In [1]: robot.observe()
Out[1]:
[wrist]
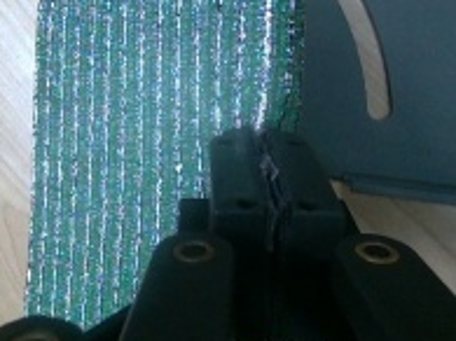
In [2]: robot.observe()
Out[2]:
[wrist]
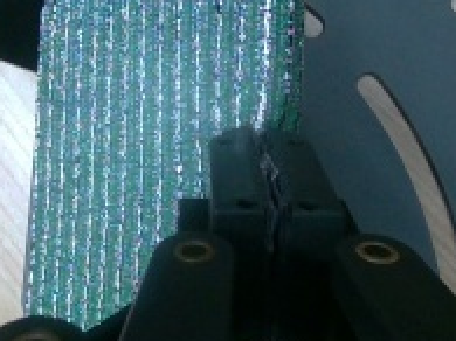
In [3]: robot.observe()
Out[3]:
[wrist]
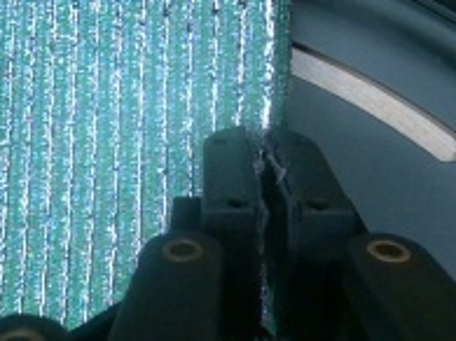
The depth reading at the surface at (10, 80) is 12.3 cm.
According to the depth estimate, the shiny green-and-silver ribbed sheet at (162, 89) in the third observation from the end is 13.0 cm from the camera.
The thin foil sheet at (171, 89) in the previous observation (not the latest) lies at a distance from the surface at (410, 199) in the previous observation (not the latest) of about 9.1 cm.
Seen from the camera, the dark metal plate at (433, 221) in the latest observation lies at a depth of 13.3 cm.
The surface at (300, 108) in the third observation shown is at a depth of 13.7 cm.
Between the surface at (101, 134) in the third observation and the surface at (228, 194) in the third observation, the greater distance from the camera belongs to the surface at (101, 134) in the third observation.
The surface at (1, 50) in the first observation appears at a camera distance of 20.6 cm.
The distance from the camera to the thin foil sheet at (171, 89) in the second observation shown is 12.7 cm.
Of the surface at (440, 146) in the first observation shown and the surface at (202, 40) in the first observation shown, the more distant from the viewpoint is the surface at (440, 146) in the first observation shown.
